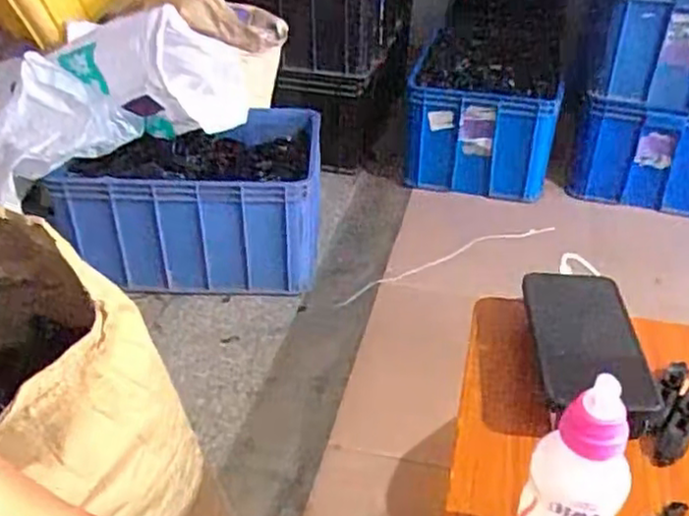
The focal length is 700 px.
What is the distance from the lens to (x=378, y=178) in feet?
7.749

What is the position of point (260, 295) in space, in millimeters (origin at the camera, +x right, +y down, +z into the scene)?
(-212, 95, 1794)

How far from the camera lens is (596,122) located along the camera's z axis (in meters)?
2.055

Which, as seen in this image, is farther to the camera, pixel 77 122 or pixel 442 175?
pixel 442 175

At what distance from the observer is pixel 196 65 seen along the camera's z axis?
5.980ft

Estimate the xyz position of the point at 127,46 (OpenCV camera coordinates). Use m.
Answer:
(-0.460, -0.447, 1.499)

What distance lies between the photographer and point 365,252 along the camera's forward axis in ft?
6.186

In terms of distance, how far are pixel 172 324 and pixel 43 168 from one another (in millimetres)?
453

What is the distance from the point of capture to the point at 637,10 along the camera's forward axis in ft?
5.944

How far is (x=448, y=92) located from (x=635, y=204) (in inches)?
27.25

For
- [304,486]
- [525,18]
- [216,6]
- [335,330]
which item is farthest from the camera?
[525,18]

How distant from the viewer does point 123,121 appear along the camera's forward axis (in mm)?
1569

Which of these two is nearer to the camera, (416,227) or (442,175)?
(416,227)

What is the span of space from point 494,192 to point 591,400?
6.378 ft

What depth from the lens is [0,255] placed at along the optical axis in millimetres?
721

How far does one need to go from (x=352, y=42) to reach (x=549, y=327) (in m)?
1.915

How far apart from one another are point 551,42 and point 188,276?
4.302 ft

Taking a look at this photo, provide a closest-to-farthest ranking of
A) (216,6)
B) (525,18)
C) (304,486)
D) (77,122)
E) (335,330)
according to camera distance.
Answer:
(304,486) → (77,122) → (335,330) → (216,6) → (525,18)

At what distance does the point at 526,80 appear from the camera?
226.8 cm

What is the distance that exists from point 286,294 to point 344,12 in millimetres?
1013

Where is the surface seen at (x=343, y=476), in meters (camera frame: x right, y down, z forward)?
(-0.002, 0.379, 1.221)

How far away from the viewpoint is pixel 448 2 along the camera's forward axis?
241.9 cm

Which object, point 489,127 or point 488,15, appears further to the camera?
point 488,15
